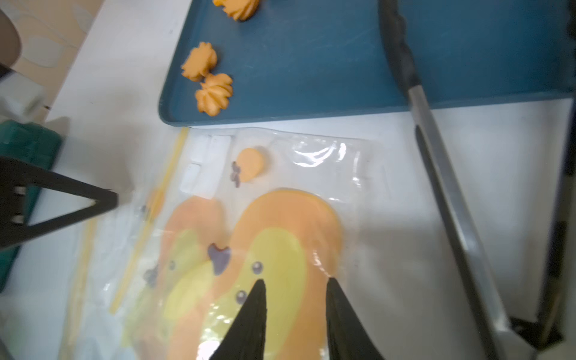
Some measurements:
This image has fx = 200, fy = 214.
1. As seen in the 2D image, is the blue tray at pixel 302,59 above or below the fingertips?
above
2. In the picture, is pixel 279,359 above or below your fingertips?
below
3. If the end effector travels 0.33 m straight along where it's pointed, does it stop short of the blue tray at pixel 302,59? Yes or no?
no
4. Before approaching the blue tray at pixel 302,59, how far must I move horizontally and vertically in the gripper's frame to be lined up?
right 0.008 m, up 0.095 m
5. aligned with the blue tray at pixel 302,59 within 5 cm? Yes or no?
no
